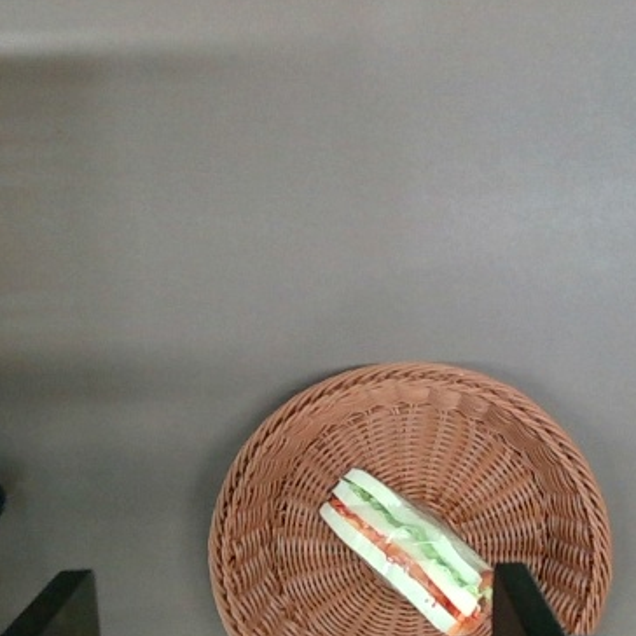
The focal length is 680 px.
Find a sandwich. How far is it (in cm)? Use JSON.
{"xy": [407, 551], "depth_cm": 45.9}
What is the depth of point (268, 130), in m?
0.51
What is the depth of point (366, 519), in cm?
48.7
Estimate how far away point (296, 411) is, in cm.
48.2
